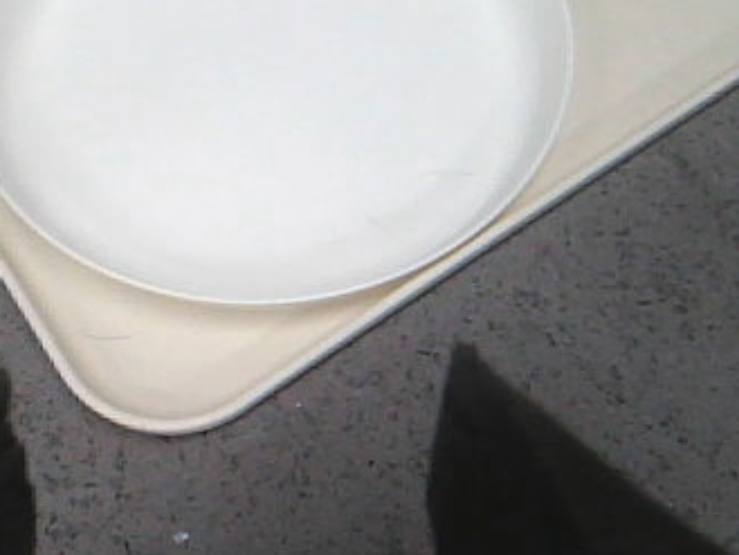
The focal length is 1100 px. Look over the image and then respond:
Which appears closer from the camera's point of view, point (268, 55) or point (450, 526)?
point (450, 526)

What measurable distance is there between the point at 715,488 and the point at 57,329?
0.576 ft

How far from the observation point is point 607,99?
345 mm

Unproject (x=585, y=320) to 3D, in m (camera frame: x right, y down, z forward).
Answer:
(0.058, 0.011, 0.313)

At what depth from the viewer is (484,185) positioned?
0.319 m

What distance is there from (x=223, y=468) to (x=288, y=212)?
7.7 centimetres

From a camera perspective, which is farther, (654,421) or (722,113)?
(722,113)

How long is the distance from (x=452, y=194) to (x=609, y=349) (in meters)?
0.060

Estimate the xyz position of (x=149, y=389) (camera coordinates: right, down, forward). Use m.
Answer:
(-0.059, 0.030, 0.294)

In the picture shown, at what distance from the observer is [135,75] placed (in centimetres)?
34.1

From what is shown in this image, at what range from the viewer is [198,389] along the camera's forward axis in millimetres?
295

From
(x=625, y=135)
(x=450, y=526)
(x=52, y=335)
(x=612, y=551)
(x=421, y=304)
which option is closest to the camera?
(x=612, y=551)

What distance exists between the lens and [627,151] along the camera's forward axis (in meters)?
0.330

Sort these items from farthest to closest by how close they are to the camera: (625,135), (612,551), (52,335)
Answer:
1. (625,135)
2. (52,335)
3. (612,551)

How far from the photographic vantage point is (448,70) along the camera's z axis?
1.129 feet

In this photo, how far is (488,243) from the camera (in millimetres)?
317

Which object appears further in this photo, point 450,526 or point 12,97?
point 12,97

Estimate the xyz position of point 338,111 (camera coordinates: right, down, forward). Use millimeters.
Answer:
(-9, -51, 336)

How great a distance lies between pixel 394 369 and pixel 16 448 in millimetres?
196

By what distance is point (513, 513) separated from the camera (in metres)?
0.103

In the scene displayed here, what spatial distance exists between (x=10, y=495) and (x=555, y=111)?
0.799ft

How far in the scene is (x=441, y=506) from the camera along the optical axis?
0.405 ft

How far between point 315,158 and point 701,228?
0.111 m
